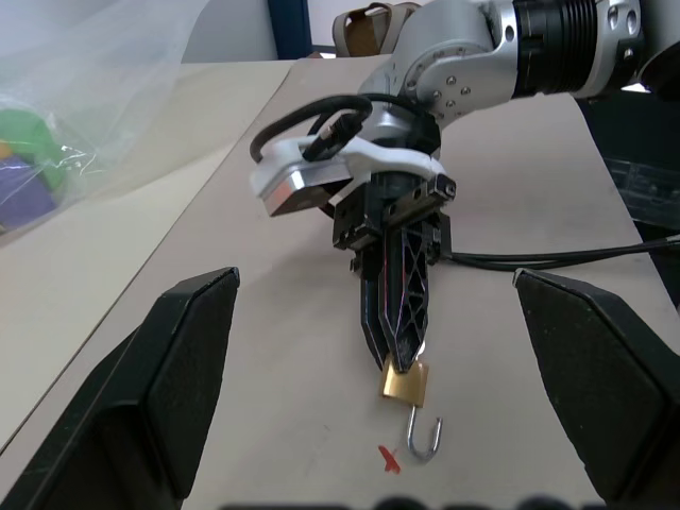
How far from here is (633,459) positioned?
0.212 ft

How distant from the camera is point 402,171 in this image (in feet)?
0.780

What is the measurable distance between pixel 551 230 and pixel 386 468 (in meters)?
0.220

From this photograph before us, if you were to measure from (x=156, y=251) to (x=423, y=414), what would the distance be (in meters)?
0.255

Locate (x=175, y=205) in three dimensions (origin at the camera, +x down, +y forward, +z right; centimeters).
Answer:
(-5.3, 40.8, -15.6)

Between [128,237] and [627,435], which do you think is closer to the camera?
[627,435]

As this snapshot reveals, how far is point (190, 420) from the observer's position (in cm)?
7.3

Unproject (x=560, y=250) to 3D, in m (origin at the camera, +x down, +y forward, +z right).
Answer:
(-0.007, 0.301, 0.162)

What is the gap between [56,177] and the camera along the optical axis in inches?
15.97

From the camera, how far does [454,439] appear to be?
8.22 inches

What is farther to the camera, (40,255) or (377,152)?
(40,255)

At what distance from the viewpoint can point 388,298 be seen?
0.691ft

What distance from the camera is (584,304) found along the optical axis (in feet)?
0.248

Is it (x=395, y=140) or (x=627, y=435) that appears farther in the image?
(x=395, y=140)

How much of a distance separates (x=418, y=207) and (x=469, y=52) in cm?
9.4

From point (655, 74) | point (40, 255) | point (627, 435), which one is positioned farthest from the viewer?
point (40, 255)

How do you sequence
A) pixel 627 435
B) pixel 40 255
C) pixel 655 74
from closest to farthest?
pixel 627 435 → pixel 655 74 → pixel 40 255

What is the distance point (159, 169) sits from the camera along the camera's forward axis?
1.539 ft

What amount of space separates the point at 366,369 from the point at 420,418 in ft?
0.136

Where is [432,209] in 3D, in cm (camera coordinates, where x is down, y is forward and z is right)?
(-2.5, 21.1, 4.8)

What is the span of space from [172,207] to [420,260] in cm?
27.5

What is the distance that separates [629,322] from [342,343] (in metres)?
0.199

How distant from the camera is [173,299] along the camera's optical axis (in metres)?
0.077
